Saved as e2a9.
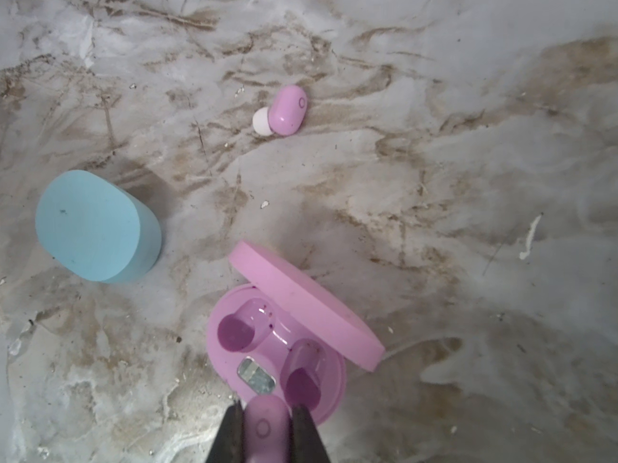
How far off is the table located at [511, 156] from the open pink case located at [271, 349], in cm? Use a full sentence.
Measured point to point, the open pink case located at [271, 349] and the table located at [511, 156] are 12.5cm apart.

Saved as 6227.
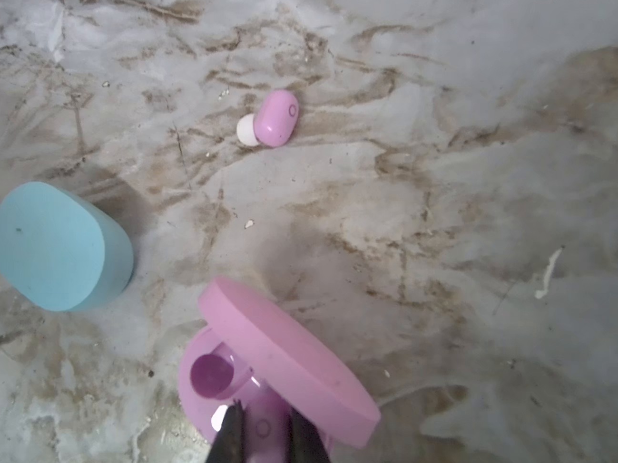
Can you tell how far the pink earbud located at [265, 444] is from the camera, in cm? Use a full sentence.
The distance between the lens and the pink earbud located at [265, 444] is 8.0cm.

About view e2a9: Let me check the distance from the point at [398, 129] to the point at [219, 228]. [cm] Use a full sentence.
Between the point at [398, 129] and the point at [219, 228], the distance is 9.4cm.

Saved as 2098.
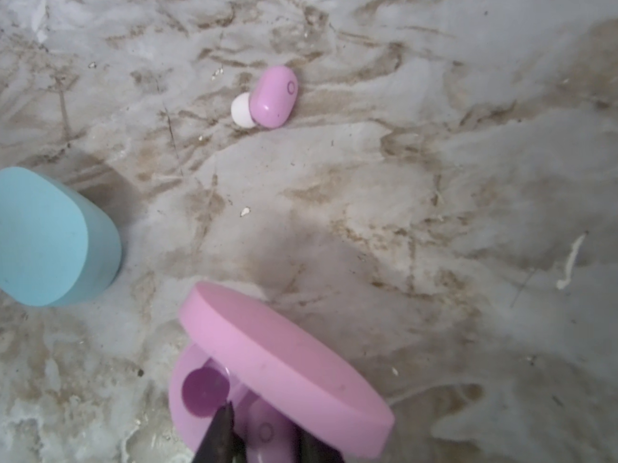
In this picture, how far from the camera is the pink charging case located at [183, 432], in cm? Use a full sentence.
The scene depth at the pink charging case located at [183, 432] is 9.8cm.

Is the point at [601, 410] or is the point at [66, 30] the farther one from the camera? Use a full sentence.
From the camera's viewpoint, the farther of the point at [601, 410] and the point at [66, 30] is the point at [66, 30].

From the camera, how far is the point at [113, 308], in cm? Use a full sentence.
The point at [113, 308] is at a depth of 12.3cm.

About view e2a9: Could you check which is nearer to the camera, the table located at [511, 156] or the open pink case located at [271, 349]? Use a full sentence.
Between the table located at [511, 156] and the open pink case located at [271, 349], the lens is nearest to the open pink case.

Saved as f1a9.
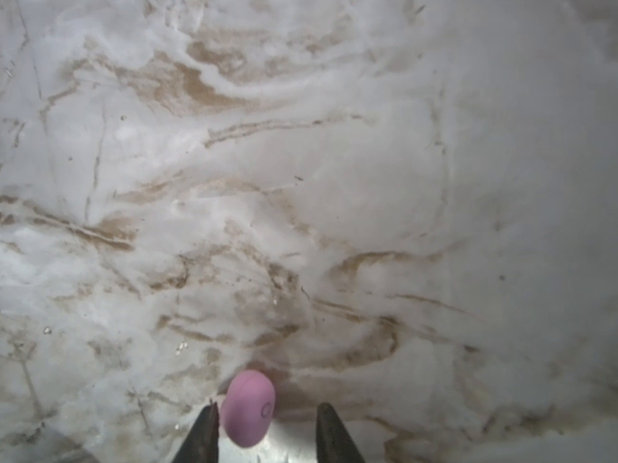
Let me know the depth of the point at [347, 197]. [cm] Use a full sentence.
From where the picture was taken, the point at [347, 197] is about 10.4cm away.

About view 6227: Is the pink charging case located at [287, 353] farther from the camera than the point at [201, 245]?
nope

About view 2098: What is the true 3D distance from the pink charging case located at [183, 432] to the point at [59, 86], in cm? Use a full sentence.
The vector from the pink charging case located at [183, 432] to the point at [59, 86] has a length of 15.6cm.

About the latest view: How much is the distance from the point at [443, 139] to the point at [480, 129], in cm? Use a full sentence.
The 3D distance between the point at [443, 139] and the point at [480, 129] comes to 1.0cm.

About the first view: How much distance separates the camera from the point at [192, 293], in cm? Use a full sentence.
The point at [192, 293] lies at roughly 14.8cm from the camera.

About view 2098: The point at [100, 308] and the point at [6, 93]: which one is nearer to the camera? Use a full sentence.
Comparing the point at [100, 308] with the point at [6, 93], the nearer to the camera is the point at [100, 308].

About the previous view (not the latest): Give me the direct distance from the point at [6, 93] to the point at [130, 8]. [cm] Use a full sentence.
The point at [6, 93] and the point at [130, 8] sit about 7.5cm from each other.

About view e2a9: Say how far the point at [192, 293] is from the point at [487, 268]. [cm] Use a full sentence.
The point at [192, 293] and the point at [487, 268] sit about 12.8cm from each other.

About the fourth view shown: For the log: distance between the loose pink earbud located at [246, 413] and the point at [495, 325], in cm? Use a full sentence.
The real-world distance between the loose pink earbud located at [246, 413] and the point at [495, 325] is approximately 7.6cm.

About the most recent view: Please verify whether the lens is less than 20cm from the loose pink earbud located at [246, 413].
yep

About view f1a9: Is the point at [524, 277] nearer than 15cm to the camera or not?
yep

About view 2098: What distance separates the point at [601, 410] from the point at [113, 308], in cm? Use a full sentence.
Going straight from the point at [601, 410] to the point at [113, 308] covers 17.0cm.

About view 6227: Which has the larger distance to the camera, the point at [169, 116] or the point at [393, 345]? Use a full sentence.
When the point at [169, 116] and the point at [393, 345] are compared by camera distance, the farther is the point at [169, 116].

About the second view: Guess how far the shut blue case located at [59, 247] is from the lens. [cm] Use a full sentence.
From the look of it, the shut blue case located at [59, 247] is 11.3cm from the camera.

